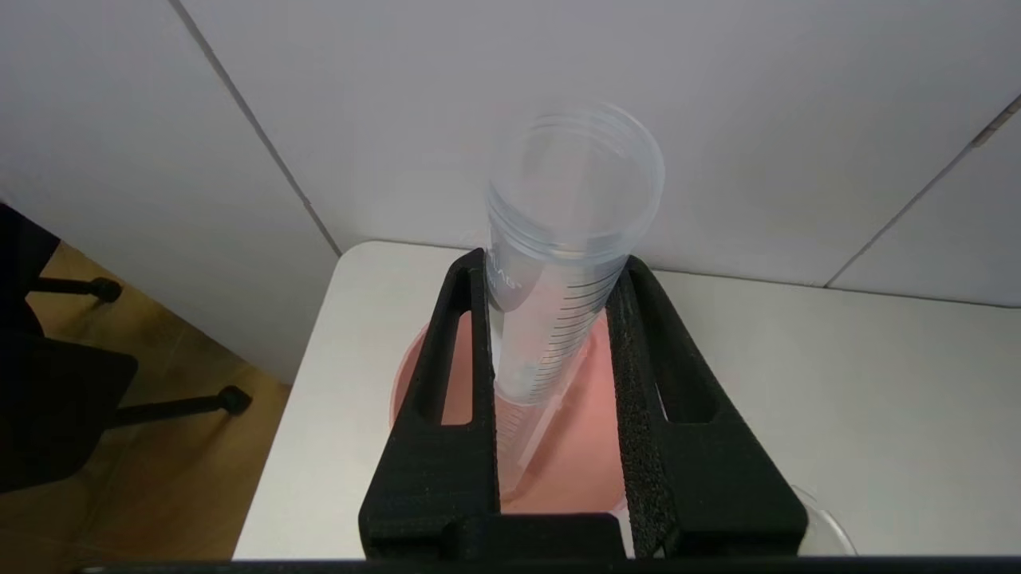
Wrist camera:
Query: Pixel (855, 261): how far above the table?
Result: Roughly 3.7 cm.
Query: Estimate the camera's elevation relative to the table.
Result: Roughly 36.9 cm.
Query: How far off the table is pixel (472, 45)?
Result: Roughly 19.9 cm.
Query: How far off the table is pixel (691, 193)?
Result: Roughly 9.9 cm.
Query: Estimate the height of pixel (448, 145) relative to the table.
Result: Roughly 12.8 cm.
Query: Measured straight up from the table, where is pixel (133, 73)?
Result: Roughly 17.2 cm.
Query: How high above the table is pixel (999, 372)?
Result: Roughly 0.0 cm.
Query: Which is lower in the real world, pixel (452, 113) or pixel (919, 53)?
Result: Pixel (452, 113).
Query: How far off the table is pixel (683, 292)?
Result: Roughly 0.0 cm.
